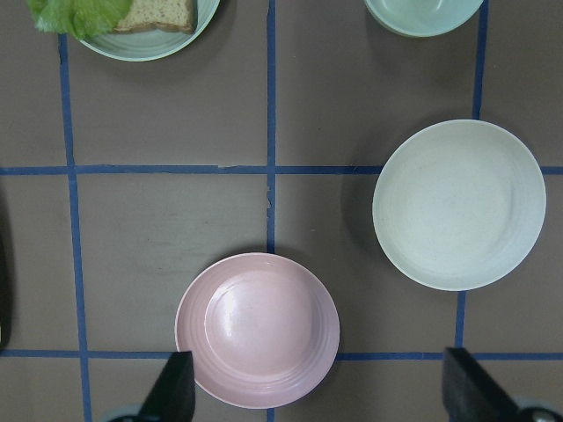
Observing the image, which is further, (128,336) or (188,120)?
(128,336)

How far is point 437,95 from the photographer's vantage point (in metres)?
0.480

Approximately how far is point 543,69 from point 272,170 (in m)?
0.338

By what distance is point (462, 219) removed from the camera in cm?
49.6

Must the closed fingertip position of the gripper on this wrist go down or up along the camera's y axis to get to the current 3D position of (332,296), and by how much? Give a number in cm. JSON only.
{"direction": "down", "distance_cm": 5.0}

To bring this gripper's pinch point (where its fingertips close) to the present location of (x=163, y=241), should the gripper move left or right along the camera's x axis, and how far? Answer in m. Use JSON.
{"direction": "left", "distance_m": 0.163}

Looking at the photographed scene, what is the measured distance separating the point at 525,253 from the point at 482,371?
421 millimetres

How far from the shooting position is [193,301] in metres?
0.515

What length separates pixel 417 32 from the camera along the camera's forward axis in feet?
1.470

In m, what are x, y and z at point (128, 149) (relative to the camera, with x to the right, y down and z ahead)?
(-0.187, -0.077, 0.493)

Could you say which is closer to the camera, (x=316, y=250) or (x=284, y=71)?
(x=284, y=71)

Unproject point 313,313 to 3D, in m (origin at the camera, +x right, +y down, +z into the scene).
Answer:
(0.038, 0.127, 0.516)

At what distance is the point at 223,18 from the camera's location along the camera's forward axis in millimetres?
470

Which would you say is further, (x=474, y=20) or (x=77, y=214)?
(x=77, y=214)

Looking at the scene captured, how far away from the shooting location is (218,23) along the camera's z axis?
1.544ft

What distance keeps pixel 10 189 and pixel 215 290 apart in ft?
0.922

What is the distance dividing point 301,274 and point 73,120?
13.08 inches

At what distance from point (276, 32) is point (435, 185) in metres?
0.260

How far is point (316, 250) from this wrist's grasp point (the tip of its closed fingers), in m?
0.351

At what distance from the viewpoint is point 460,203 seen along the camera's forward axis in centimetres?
49.3

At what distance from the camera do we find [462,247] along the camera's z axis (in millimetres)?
501

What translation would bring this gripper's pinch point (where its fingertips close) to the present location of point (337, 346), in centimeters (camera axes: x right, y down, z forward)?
(5.4, 10.9, 34.6)

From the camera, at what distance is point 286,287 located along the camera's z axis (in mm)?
513

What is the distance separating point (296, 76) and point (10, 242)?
0.410 meters

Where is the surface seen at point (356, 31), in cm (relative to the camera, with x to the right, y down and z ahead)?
(8.4, -21.0, 47.1)
